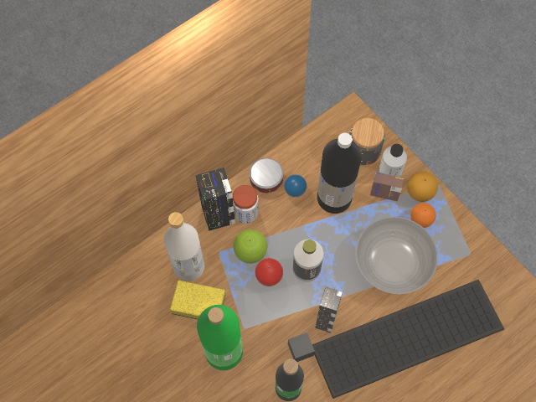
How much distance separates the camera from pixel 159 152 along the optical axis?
214.3 cm

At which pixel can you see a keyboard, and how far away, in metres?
(406,338), 1.863 metres

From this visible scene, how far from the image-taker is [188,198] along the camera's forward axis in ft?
8.192

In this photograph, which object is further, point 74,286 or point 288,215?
point 74,286

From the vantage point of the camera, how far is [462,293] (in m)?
1.906

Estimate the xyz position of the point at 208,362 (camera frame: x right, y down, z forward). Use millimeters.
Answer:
(-135, 368, 1839)

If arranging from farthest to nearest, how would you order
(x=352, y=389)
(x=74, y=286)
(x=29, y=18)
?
(x=29, y=18) → (x=74, y=286) → (x=352, y=389)

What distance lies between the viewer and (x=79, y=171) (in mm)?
1949

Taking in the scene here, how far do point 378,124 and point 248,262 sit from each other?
18.53 inches

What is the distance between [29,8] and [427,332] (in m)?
2.072

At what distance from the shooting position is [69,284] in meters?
2.406

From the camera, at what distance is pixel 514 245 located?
2.713 m

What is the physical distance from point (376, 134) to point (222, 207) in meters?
0.425

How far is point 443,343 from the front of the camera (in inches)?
73.15

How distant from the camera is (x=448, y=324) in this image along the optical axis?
6.156ft

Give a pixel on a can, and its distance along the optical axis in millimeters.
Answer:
(266,175), 2012 millimeters

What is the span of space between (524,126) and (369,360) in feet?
4.613

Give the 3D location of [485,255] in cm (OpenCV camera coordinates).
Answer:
(52.9, 13.4, 196.2)

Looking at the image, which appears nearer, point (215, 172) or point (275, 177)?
point (215, 172)
